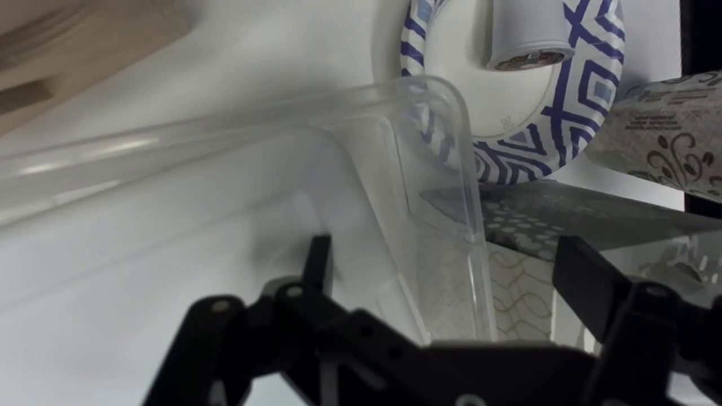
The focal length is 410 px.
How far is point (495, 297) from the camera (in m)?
0.189
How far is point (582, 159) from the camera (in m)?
0.320
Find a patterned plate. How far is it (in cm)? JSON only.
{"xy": [508, 107], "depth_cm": 28.9}
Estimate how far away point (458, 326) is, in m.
0.210
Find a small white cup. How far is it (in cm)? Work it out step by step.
Pixel: (529, 28)
Opposite edges: (492, 35), (568, 35)
Span in the image = 568 - 492 = 76 px
True span: about 4.3 cm
Depth = focal length * true span / span in the image = 410 * 4.3 / 76 = 23.2 cm
